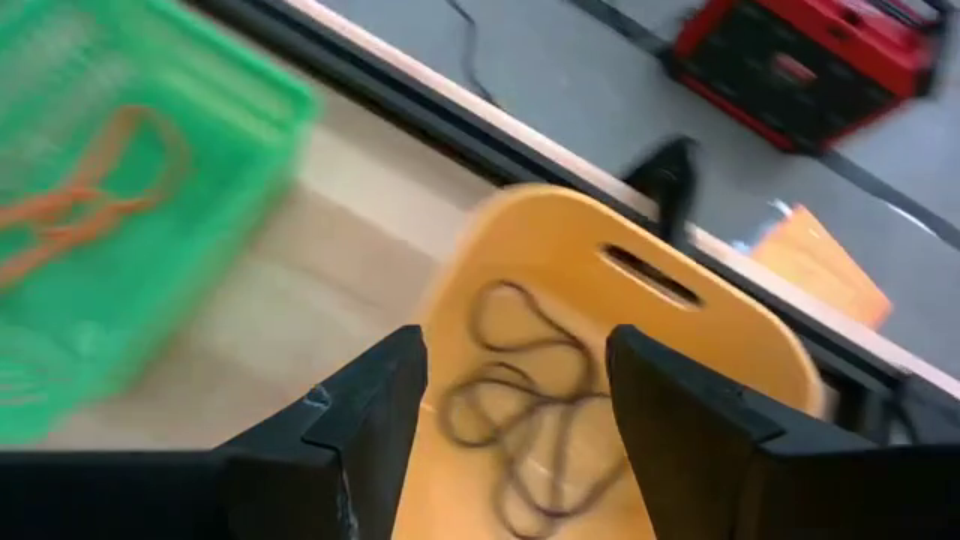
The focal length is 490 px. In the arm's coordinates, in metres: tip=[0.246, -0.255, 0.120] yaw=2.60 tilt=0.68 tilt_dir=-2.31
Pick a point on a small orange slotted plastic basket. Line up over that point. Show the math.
Small orange slotted plastic basket: at (545, 233)
Where the gripper would land: (457, 385)
Error right in the image ≈ 0.029 m
Error up in the image ≈ 0.057 m
Image right, in the arm's axes = (cos(yaw), sin(yaw)) = (cos(2.60), sin(2.60)) = (-0.857, 0.516)
Image up, in the arm's axes = (-sin(yaw), cos(yaw)) = (-0.516, -0.857)
Move = error right * image right + error up * image up = 0.029 * (-0.857, 0.516) + 0.057 * (-0.516, -0.857) = (-0.054, -0.034) m
Target = tip + move = (0.246, -0.255) + (-0.054, -0.034) = (0.192, -0.289) m
Length of the move = sqrt((-0.054)^2 + (-0.034)^2) = 0.064 m
Lined up already (within 0.02 m)? 0.064 >= 0.02, so no
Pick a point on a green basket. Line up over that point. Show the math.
Green basket: at (98, 54)
Where the gripper would land: (457, 385)
Error right in the image ≈ -0.164 m
Error up in the image ≈ 0.135 m
Image right, in the arm's axes = (cos(yaw), sin(yaw)) = (cos(2.60), sin(2.60)) = (-0.857, 0.516)
Image up, in the arm's axes = (-sin(yaw), cos(yaw)) = (-0.516, -0.857)
Move = error right * image right + error up * image up = -0.164 * (-0.857, 0.516) + 0.135 * (-0.516, -0.857) = (0.071, -0.200) m
Target = tip + move = (0.246, -0.255) + (0.071, -0.200) = (0.317, -0.455) m
Length of the move = sqrt(0.071^2 + (-0.200)^2) = 0.212 m
Lined up already (within 0.02 m)? 0.212 >= 0.02, so no
